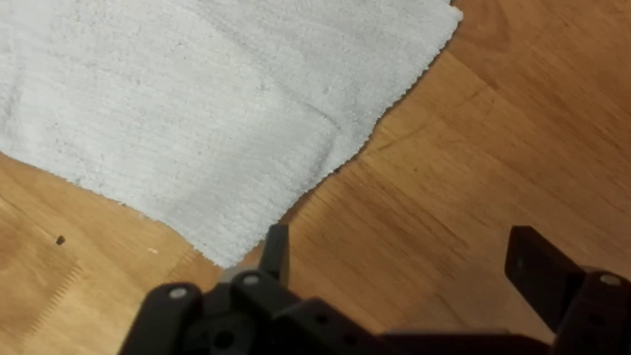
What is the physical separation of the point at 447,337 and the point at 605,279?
5.6 centimetres

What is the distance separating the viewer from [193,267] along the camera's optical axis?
0.25 m

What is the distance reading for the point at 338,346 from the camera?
8.1cm

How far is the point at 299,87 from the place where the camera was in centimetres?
24.1

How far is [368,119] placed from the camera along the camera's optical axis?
0.797 feet

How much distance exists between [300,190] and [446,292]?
114mm

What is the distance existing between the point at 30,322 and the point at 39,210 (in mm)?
73

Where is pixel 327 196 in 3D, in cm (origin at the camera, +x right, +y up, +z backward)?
(0.7, -1.2, -25.0)

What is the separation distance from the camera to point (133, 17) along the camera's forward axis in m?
0.23

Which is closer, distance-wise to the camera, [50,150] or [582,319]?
[582,319]

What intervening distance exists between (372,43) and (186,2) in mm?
108

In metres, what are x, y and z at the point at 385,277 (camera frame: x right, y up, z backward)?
(0.045, -0.064, -0.256)

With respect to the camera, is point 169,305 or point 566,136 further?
point 566,136

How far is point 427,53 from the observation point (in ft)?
0.78

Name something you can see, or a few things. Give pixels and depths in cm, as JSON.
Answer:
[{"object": "cloth", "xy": [198, 108], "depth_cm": 23.9}]

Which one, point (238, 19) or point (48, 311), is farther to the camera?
point (48, 311)

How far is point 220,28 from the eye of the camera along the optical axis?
9.29 inches

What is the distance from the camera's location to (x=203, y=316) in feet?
0.35
